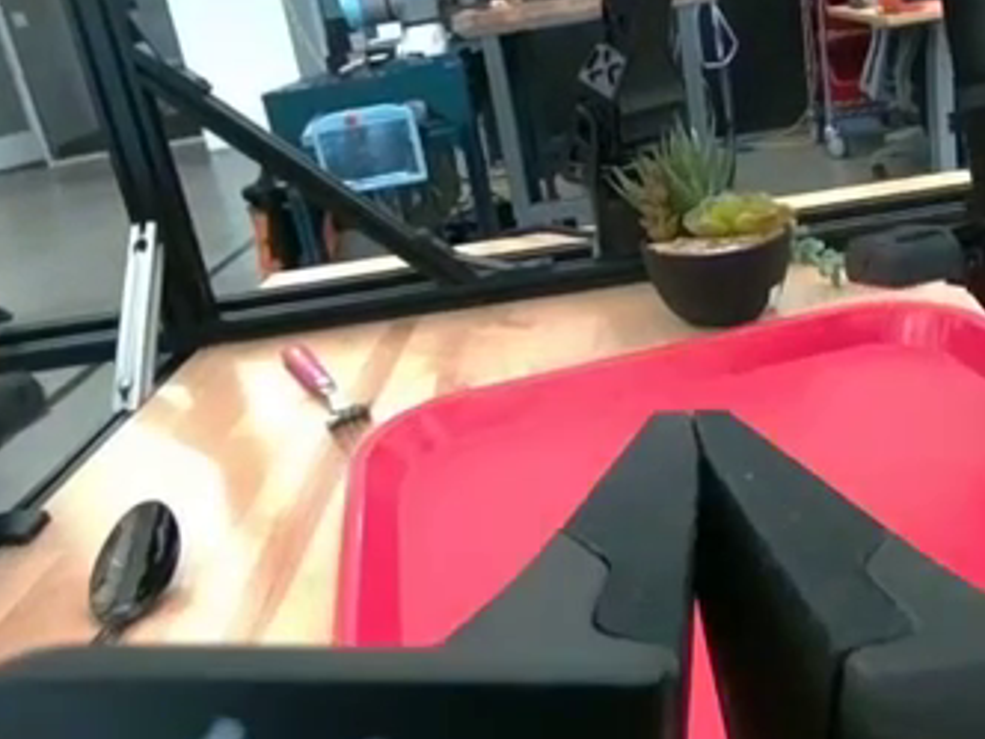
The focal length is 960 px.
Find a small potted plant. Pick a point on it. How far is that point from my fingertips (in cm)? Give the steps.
Where the fingertips would meet: pixel (685, 448), depth ~ 10.9 cm
Small potted plant: pixel (722, 247), depth ~ 59.9 cm
Forward = object depth - fingertip depth = 59.9 - 10.9 = 49.0 cm
Right of the fingertips ~ 7.1 cm
Down from the fingertips ~ -4.2 cm
Straight-line distance = sqrt(forward**2 + right**2 + down**2) = sqrt(49.0**2 + 7.1**2 + (-4.2)**2) = 49.7 cm
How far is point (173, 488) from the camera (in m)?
0.537
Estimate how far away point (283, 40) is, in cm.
482.1
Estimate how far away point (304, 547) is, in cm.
45.7
